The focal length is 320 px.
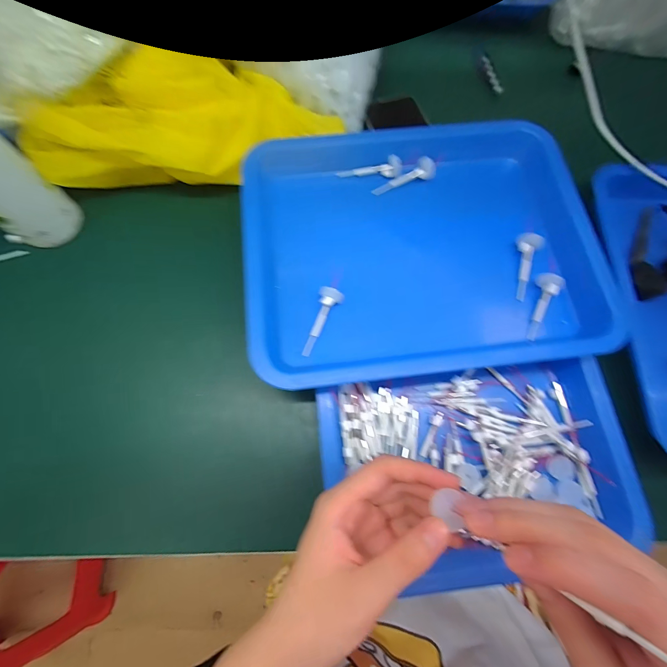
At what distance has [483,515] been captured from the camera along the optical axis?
15.4 cm

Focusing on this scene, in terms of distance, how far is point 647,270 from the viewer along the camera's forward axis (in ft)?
1.132

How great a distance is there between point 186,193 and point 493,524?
17.58 inches

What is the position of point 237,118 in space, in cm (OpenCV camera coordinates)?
(-10.3, -22.9, 34.0)

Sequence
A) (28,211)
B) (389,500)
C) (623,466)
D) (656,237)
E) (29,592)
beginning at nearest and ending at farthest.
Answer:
1. (389,500)
2. (623,466)
3. (28,211)
4. (656,237)
5. (29,592)

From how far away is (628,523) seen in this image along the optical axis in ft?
0.874

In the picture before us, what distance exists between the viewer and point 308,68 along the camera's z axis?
1.148ft

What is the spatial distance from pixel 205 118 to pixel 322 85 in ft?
0.447

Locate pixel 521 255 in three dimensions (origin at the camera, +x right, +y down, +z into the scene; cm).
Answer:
(18.8, -7.8, 31.8)

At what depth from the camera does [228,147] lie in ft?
1.108

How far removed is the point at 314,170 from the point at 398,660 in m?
0.502

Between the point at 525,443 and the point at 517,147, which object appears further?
the point at 517,147

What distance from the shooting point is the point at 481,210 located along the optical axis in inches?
13.45

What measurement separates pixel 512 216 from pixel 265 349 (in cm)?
28.4

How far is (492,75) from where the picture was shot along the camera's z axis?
43.9cm

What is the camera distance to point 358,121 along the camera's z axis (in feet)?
1.282

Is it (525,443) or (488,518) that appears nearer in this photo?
(488,518)

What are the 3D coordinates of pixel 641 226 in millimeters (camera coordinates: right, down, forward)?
(360, -125, 372)

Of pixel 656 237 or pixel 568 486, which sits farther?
pixel 656 237

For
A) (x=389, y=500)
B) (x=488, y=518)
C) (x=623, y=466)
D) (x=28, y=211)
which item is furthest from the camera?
(x=28, y=211)

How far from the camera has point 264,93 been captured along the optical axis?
1.163ft

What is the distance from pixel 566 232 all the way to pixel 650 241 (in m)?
0.145

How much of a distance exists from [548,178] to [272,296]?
305mm
